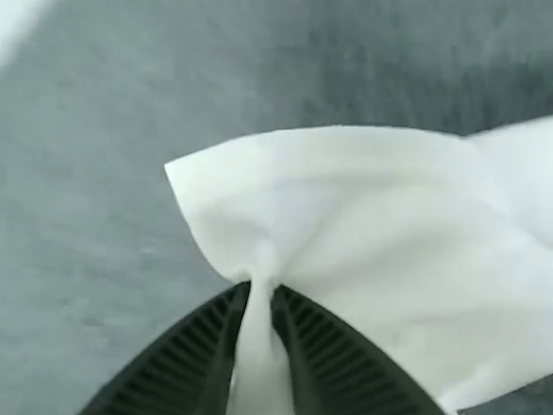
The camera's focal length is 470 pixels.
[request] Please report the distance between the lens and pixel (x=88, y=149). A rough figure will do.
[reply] about 30 centimetres
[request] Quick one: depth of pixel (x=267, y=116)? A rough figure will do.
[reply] about 27 centimetres
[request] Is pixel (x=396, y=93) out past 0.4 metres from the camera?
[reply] nope
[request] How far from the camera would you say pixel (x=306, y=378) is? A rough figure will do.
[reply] about 10 centimetres
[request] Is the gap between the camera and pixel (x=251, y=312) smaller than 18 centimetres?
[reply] yep
